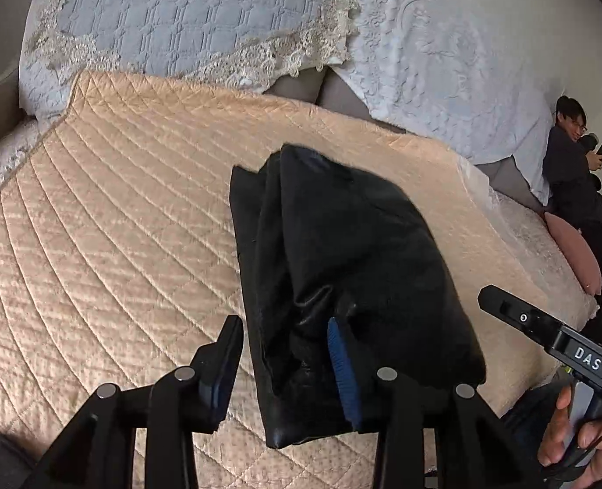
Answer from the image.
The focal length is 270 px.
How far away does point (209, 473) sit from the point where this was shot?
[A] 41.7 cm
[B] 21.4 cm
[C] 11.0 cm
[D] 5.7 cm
C

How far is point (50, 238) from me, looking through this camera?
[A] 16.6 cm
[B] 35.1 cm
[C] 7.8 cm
A

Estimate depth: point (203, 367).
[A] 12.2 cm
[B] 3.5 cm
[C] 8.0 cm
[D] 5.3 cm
C

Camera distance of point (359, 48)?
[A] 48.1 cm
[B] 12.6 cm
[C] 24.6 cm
A

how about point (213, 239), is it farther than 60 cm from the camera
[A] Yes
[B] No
B

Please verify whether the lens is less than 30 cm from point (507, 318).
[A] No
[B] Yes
B

